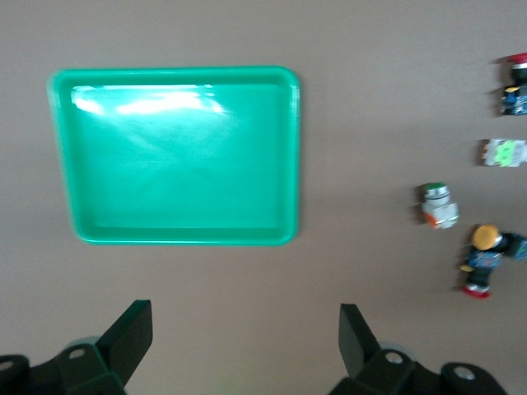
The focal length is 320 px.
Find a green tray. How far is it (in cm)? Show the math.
Pixel: (178, 155)
Opposite edges: (60, 155), (298, 155)
Size in pixels = 298 - 60 = 238 px
True size ≈ 33.9 cm
Distance from the camera = focal length × true size / size in pixels = 320 × 33.9 / 238 = 45.6 cm
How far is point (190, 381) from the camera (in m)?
0.584
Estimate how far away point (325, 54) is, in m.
0.433
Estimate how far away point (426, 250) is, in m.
0.507
